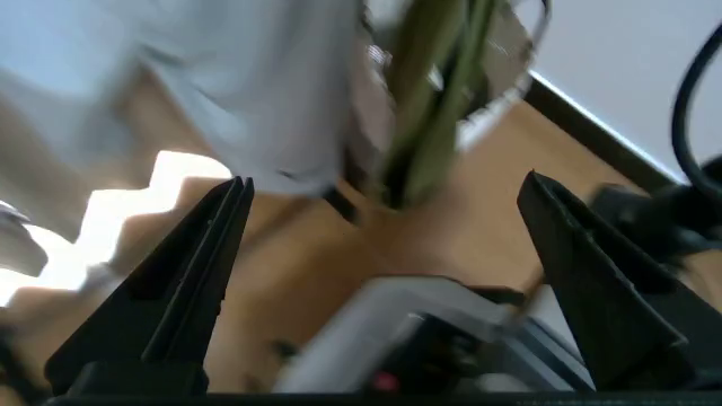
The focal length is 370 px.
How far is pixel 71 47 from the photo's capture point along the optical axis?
382 millimetres

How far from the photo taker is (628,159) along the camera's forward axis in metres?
1.148

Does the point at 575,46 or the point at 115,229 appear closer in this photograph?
the point at 115,229

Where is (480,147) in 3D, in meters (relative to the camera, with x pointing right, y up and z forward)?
(0.366, 0.160, 1.091)

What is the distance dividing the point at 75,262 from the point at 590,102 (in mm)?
1445

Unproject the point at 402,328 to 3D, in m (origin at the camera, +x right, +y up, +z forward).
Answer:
(0.079, -0.220, 0.634)

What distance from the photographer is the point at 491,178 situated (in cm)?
105.2

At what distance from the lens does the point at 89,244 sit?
82.4 centimetres

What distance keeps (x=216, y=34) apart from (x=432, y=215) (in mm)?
704

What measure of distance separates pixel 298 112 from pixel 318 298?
0.496m

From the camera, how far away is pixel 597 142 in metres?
1.178

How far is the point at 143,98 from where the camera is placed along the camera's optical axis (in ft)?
2.245

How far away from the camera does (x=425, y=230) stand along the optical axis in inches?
37.65

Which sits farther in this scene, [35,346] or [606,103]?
[606,103]

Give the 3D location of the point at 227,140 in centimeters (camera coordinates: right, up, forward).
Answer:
(-21.0, 9.9, 60.2)

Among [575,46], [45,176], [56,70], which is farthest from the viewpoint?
[575,46]

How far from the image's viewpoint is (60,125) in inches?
18.27

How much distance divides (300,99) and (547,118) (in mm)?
1012

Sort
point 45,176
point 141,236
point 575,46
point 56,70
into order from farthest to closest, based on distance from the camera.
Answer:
point 575,46
point 141,236
point 45,176
point 56,70

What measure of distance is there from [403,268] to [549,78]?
2.600ft

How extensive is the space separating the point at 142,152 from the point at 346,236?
0.500 metres

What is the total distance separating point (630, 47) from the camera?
100.8 centimetres
